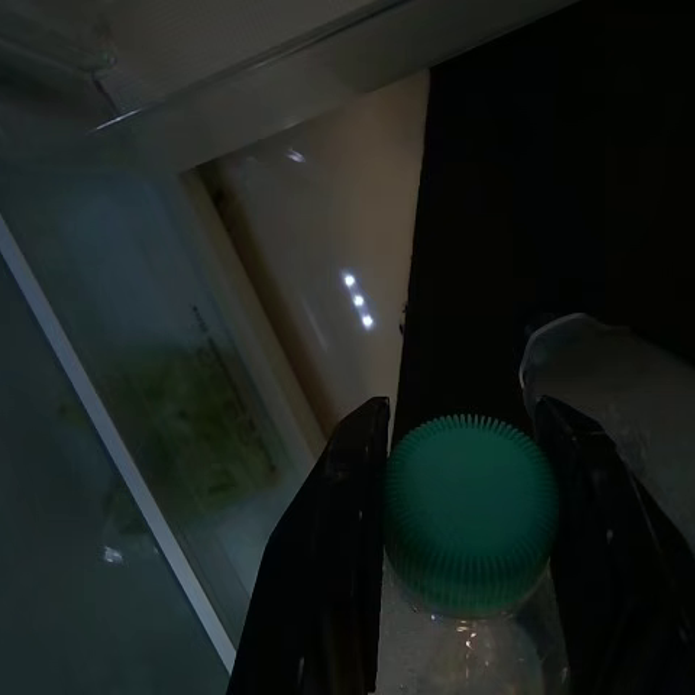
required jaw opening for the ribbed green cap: 2.6 cm
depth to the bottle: 8.6 cm
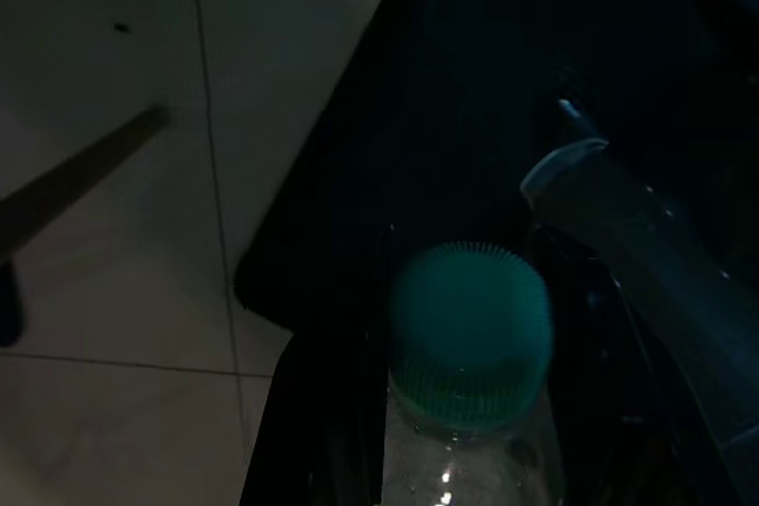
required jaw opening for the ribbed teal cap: 2.4 cm
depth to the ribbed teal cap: 8.4 cm
